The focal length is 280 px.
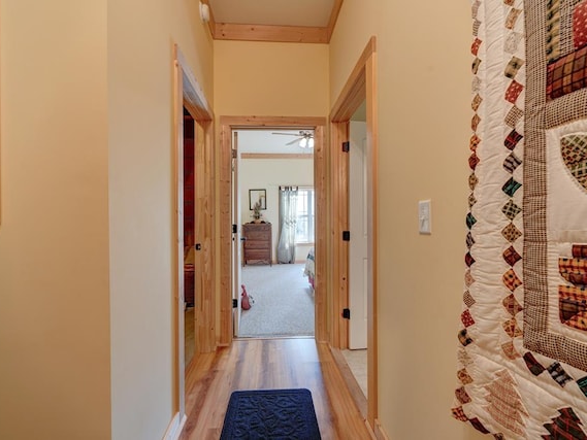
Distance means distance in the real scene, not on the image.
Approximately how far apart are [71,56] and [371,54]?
4.40 feet

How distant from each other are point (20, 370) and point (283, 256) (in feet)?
19.9

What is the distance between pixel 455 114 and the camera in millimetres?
885

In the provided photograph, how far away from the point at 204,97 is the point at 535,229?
2235 mm

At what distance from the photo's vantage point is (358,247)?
8.28 ft

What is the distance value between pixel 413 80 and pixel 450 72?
0.80 feet

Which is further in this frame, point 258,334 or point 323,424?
point 258,334

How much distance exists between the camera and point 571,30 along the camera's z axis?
0.52 m

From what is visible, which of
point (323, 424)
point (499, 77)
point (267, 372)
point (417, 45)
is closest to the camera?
point (499, 77)

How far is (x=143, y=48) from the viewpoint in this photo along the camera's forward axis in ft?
3.79

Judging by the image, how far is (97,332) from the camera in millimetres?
898

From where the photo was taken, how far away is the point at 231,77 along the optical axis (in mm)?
2605

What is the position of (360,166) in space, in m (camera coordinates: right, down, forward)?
(0.59, -0.48, 2.56)

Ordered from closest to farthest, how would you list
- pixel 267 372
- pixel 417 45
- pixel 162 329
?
1. pixel 417 45
2. pixel 162 329
3. pixel 267 372

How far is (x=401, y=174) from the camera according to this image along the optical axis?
1241 millimetres

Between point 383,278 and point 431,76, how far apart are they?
89cm

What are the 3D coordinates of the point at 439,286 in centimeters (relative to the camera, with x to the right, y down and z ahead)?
(49, 23, 97)

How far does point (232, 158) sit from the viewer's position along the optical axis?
268 centimetres

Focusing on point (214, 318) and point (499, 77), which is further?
point (214, 318)

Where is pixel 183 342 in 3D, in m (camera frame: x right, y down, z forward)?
(-0.65, 0.72, 1.61)

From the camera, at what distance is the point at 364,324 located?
8.28 feet

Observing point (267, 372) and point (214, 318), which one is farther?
point (214, 318)

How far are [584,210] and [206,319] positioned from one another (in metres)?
2.52
